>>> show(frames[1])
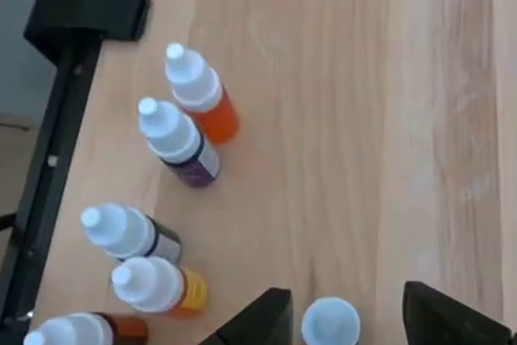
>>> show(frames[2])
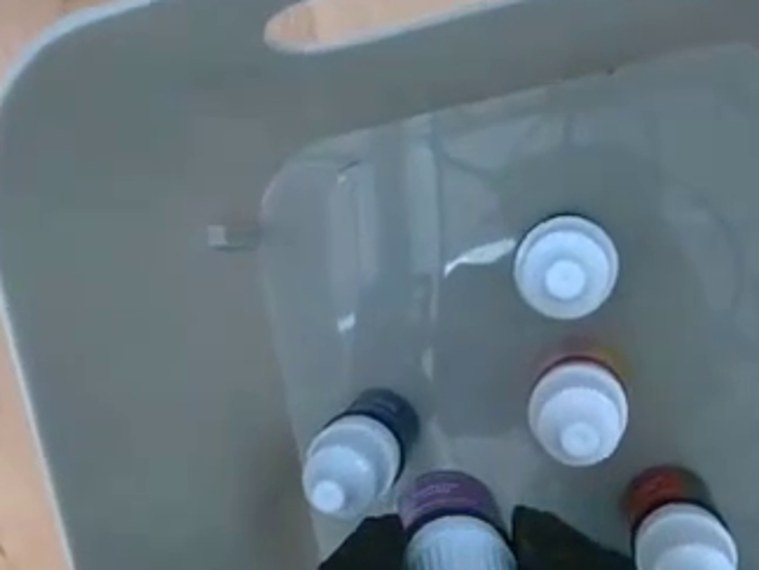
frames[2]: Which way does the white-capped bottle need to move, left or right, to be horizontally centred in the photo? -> left
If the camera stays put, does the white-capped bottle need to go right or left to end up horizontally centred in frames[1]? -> right
